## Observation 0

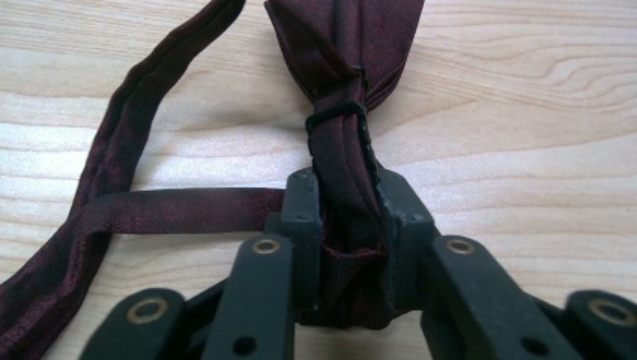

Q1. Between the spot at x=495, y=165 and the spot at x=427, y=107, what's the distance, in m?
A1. 0.034

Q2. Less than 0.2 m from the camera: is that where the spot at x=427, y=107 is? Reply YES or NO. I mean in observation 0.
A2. YES

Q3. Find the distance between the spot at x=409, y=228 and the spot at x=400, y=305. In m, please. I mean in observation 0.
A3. 0.019

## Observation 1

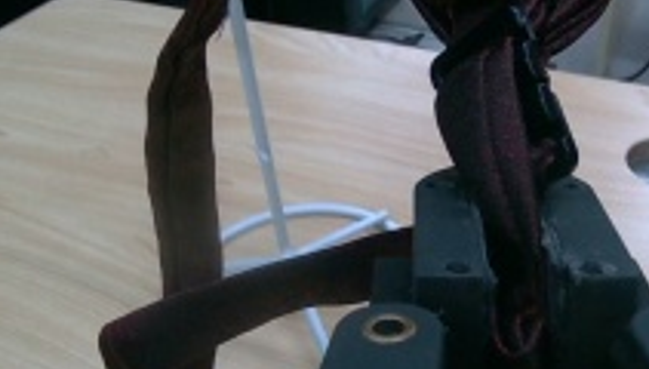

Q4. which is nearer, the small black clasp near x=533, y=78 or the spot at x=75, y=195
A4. small black clasp near x=533, y=78

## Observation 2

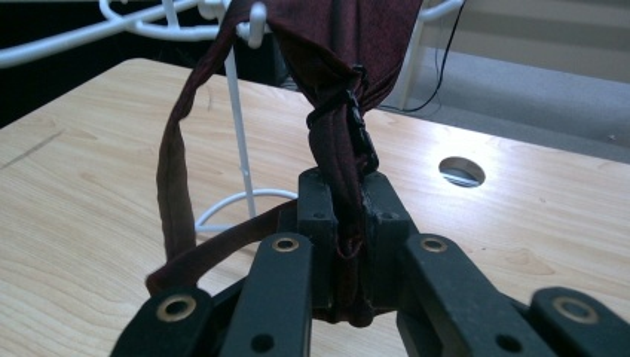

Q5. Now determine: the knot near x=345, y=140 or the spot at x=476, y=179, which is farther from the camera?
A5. spot at x=476, y=179

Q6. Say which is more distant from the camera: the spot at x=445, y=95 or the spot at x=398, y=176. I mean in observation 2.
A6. spot at x=445, y=95

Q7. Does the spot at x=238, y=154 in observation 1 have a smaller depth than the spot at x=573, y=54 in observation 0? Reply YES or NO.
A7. NO

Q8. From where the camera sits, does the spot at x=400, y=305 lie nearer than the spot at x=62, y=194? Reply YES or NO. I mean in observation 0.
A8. YES

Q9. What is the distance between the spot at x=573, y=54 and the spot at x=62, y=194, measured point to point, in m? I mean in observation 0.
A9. 0.210

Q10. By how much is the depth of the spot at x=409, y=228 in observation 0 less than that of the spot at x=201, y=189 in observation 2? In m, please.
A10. 0.266

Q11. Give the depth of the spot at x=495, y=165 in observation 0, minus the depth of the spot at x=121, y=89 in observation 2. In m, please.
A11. -0.358

